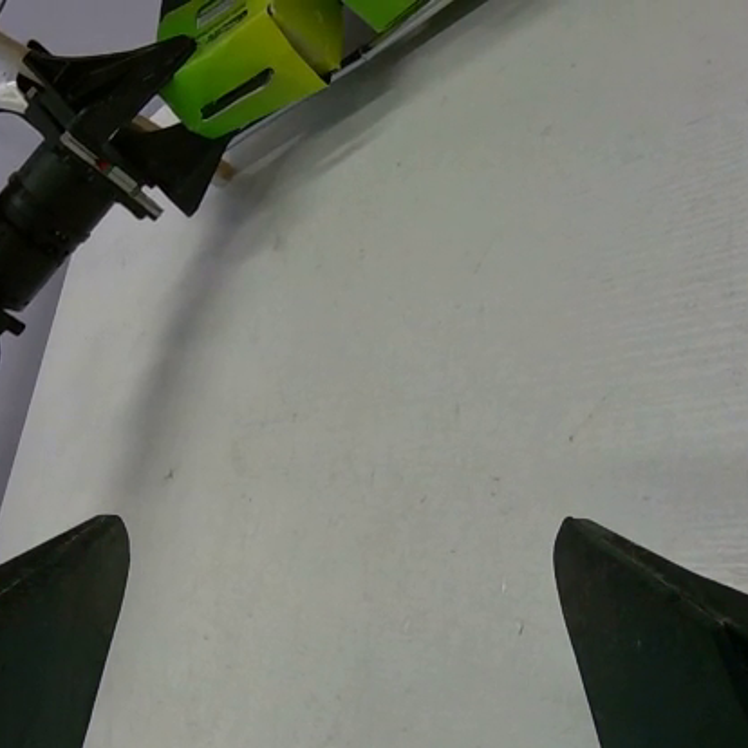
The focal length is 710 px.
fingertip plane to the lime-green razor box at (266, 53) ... 33 cm.
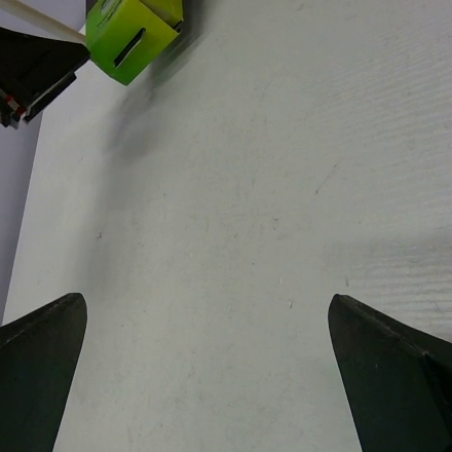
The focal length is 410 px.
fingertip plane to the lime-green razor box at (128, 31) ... 32 cm.
